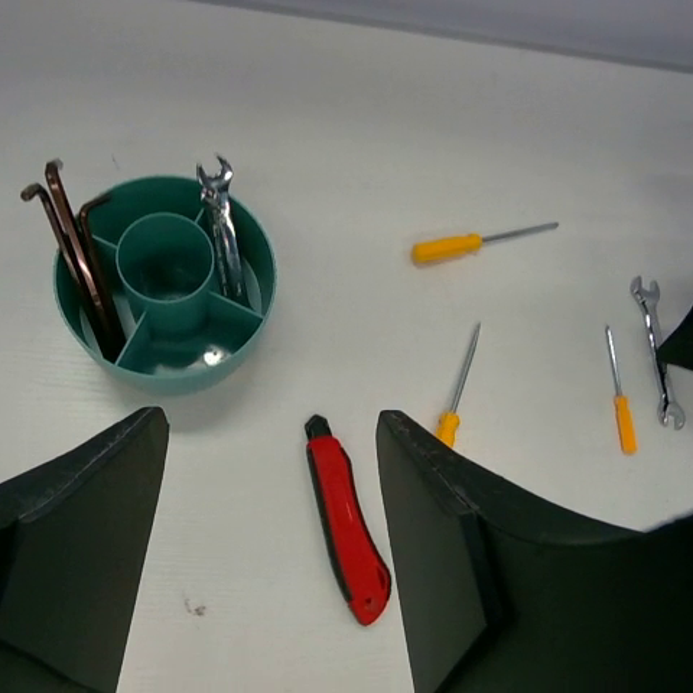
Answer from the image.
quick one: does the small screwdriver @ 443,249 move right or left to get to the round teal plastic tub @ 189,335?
left
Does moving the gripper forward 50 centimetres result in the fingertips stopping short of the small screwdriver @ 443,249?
no
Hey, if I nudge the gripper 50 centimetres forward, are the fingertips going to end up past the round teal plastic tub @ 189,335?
yes
